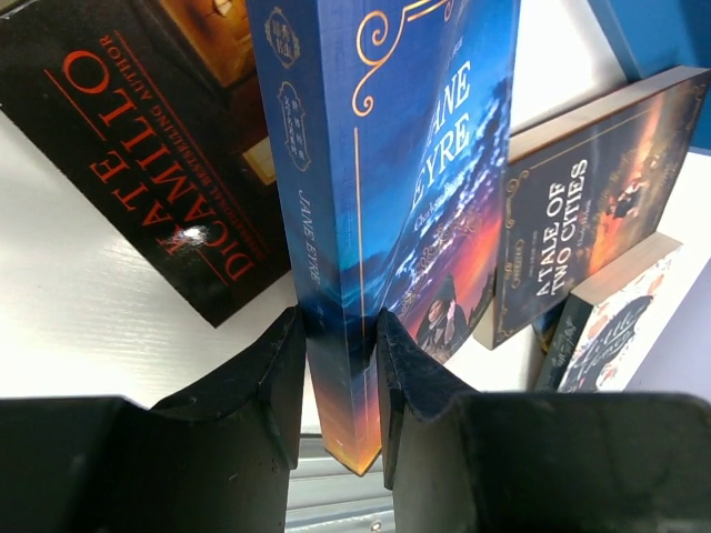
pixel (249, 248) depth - 7.3 in
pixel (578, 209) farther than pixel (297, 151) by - 7.6 in
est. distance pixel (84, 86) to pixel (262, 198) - 2.8 in
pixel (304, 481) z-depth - 12.1 in
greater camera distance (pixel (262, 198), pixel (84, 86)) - pixel (262, 198)
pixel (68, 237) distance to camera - 6.2 in
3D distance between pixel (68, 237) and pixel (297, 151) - 4.4 in
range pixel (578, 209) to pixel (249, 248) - 8.8 in
